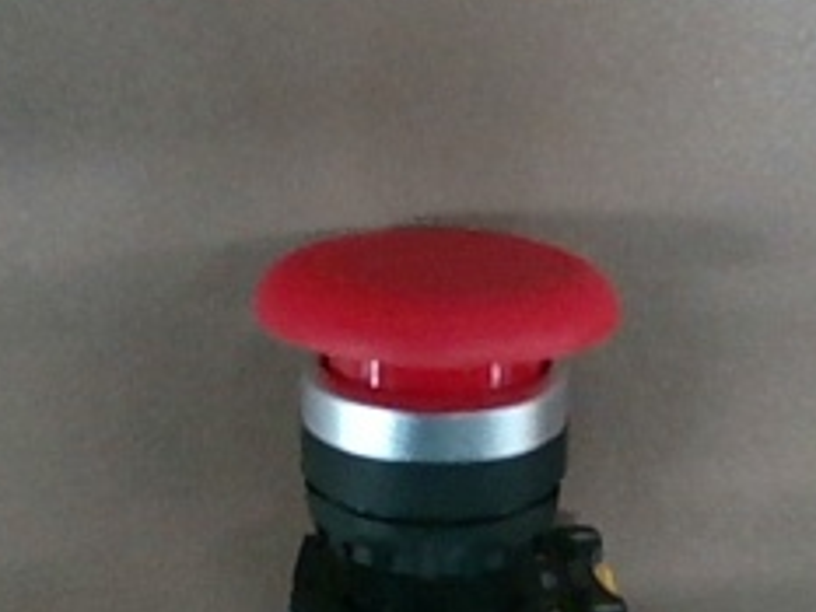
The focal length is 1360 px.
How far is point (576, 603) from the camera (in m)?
0.151
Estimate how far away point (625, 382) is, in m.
0.168
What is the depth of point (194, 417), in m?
0.169
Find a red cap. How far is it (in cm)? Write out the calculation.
Location: (422, 316)
Endpoints: (260, 318), (614, 318)
Span in the image = 614 - 260 = 354 px
True span ≈ 3.8 cm
Depth = focal length * true span / span in the image = 1360 * 3.8 / 354 = 14.6 cm
